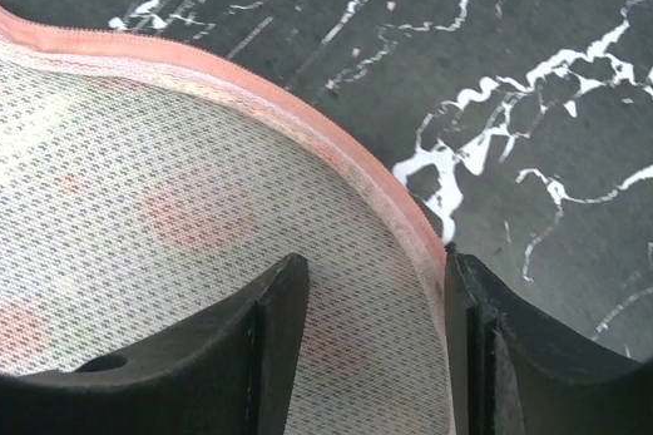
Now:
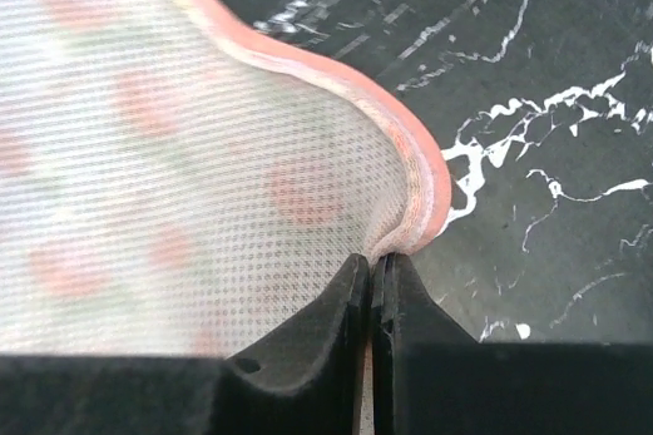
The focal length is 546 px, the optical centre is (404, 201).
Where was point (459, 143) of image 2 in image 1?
[421, 150]
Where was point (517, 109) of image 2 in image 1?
[492, 92]
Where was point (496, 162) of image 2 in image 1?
[475, 168]
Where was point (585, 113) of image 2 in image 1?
[583, 83]
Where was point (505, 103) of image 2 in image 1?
[476, 85]
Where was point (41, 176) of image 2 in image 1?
out of view
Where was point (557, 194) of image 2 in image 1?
[559, 199]
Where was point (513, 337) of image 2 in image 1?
hidden
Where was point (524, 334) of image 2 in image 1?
hidden
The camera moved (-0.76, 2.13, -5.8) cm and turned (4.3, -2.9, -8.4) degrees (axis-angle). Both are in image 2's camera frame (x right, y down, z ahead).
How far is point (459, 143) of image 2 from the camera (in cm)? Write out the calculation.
Same point in image 1: (421, 150)
Lens distortion: small
Without the rotation = (421, 150) rotated by (-4.3, 2.9, 8.4) degrees = (453, 196)
Disparity in y = 196 - 143 = 53 px
Pixels from centre = 196 - 201 = -5 px
Depth = (focal length · move down - pixels from centre · move ahead) / disparity = (546 · 2.13 - (-5) · (-5.8)) / 53 = (1162.98 - 29) / 53 = 1133.98 / 53 = 21.4 cm
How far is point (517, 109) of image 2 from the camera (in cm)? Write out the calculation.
Same point in image 1: (492, 92)
Lens distortion: small
Without the rotation = (492, 92) rotated by (-4.3, 2.9, 8.4) degrees = (531, 149)
Disparity in y = 149 - 109 = 40 px
Pixels from centre = 149 - 201 = -52 px
Depth = (focal length · move down - pixels from centre · move ahead) / disparity = (546 · 2.13 - (-52) · (-5.8)) / 40 = (1162.98 - 301.6) / 40 = 861.38 / 40 = 21.5 cm
